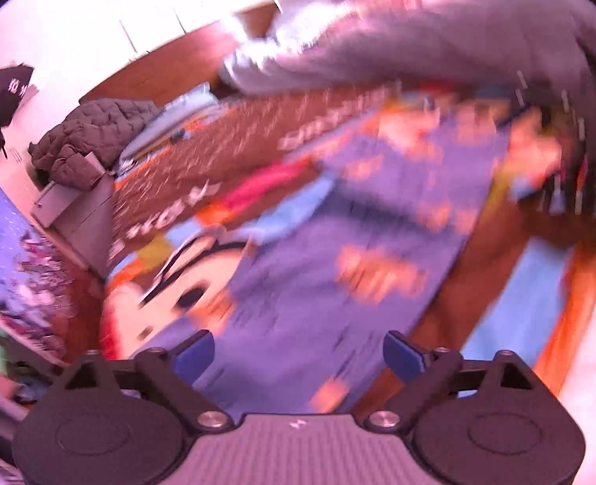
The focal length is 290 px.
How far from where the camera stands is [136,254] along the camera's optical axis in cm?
47.2

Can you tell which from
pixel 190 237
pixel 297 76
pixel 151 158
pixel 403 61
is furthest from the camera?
pixel 151 158

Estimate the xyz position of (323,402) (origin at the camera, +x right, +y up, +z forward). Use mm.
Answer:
(17, -106, 175)

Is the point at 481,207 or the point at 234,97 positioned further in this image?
the point at 234,97

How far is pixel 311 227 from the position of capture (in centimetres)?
34.3

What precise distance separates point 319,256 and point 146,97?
1.769m

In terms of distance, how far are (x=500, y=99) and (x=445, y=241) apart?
48.8 cm

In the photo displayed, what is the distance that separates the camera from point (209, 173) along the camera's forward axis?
65.9 centimetres

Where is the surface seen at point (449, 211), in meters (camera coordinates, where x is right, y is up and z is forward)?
(0.159, 0.035, 0.280)

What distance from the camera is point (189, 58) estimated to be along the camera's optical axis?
4.956 feet

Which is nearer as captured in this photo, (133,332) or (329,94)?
(133,332)

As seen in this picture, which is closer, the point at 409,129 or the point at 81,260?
the point at 409,129

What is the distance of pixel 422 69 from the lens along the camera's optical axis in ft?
2.028

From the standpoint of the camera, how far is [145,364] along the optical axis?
77 mm

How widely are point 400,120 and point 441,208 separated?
0.321m

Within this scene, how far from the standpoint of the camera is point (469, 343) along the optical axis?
0.171m

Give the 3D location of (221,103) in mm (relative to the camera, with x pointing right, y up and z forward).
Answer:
(-409, 754, 1416)

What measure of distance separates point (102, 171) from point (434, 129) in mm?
1328

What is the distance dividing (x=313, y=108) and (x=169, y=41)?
1.402 meters

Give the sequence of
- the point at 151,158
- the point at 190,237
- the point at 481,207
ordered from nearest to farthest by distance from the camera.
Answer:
the point at 481,207
the point at 190,237
the point at 151,158

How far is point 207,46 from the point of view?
1535 millimetres

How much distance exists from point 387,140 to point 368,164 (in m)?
0.095

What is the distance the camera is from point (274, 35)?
137.0cm
